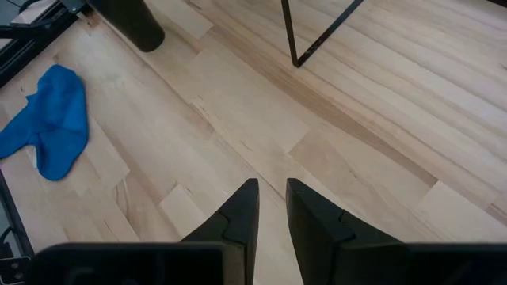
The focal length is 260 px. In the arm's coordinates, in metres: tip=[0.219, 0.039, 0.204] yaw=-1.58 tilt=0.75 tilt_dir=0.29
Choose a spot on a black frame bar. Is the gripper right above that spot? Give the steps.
Black frame bar: pixel (298, 62)
Spot straight below the gripper: (310, 221)
Gap right in the picture ≈ -0.001 m
Gap up in the picture ≈ 0.232 m
Picture right, in the arm's axes = (cos(yaw), sin(yaw)) = (cos(-1.58), sin(-1.58)) = (-0.009, -1.000)
Picture up, in the arm's axes = (-sin(yaw), cos(yaw)) = (1.000, -0.009)
Move = gap right × picture right + gap up × picture up = -0.001 × (-0.009, -1.000) + 0.232 × (1.000, -0.009) = (0.232, -0.001) m
New position = tip + move = (0.219, 0.039) + (0.232, -0.001) = (0.451, 0.038) m
Distance to move = √(0.232² + (-0.001)²) = 0.232 m
Lined up (within 0.02 m)? 0.232 ≥ 0.02, so no
